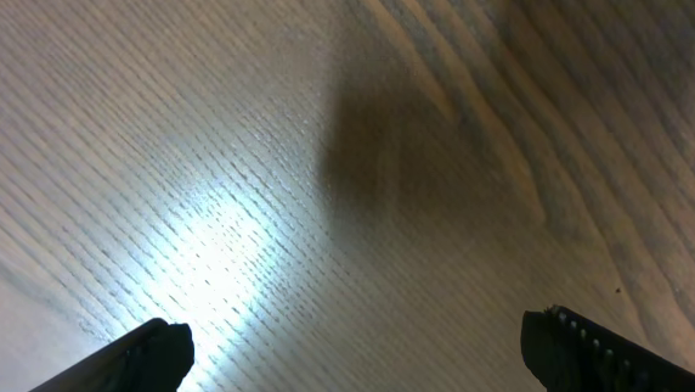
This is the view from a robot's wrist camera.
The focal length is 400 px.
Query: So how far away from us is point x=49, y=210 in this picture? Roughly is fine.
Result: around 176 millimeters
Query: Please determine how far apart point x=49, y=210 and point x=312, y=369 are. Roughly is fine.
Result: around 139 millimeters
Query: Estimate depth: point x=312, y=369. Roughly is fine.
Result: around 188 millimeters
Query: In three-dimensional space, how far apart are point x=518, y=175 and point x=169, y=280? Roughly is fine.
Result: around 163 millimeters
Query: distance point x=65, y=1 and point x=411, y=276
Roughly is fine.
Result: around 185 millimeters
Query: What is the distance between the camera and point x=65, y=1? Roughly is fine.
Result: around 160 millimeters
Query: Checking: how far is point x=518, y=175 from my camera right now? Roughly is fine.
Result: around 170 millimeters
